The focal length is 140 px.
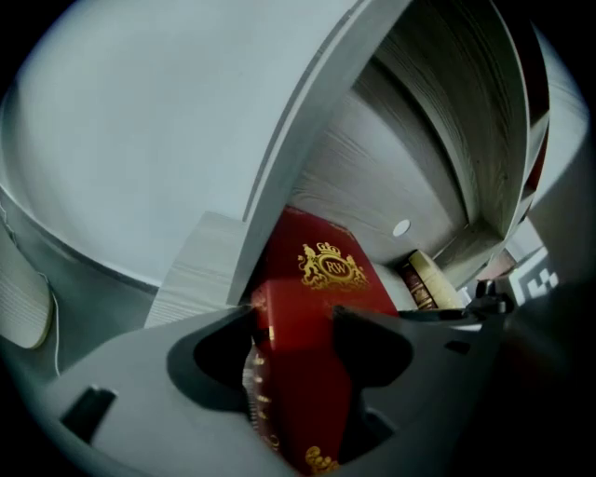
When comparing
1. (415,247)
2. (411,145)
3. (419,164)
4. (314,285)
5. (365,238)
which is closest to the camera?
(314,285)

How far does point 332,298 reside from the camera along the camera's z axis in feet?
0.392

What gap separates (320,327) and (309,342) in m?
0.015

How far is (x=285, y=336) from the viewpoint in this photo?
7.8 cm

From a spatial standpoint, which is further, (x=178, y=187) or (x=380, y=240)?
(x=380, y=240)

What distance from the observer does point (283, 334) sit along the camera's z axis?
79 mm

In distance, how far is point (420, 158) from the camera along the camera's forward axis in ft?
0.553

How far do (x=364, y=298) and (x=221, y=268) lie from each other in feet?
0.508

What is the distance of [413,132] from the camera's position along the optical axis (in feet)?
0.460

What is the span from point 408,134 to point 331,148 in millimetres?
123

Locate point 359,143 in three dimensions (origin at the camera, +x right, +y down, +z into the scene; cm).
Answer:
(8.0, -12.2, 15.2)

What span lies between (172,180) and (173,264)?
0.127 meters

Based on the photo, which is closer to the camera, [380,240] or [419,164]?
[419,164]

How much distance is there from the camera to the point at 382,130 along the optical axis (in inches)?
5.54

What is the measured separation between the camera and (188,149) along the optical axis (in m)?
0.132

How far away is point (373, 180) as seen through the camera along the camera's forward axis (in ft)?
0.624

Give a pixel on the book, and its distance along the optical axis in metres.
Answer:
(322, 270), 0.137 metres

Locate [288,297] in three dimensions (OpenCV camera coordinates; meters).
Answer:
(-0.007, 0.043, 0.099)
